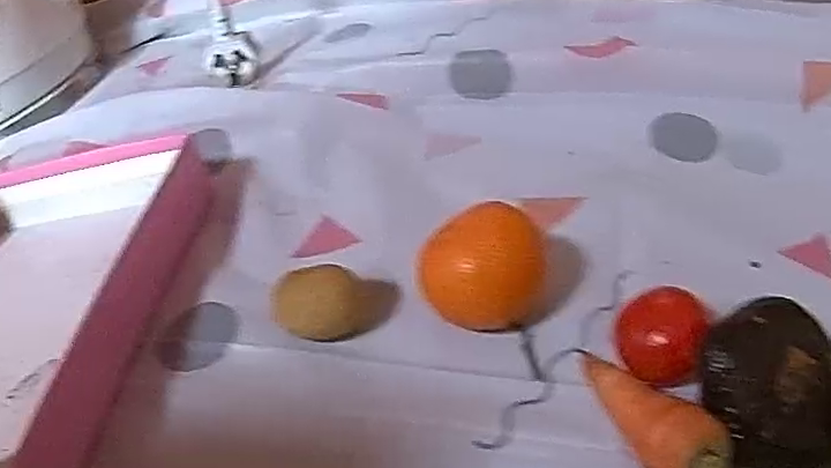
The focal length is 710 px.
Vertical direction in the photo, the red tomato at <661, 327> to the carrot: down.
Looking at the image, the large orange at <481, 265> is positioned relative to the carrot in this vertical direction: up.
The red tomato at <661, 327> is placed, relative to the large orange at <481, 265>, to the right in this shot.
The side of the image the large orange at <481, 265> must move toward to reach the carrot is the right.
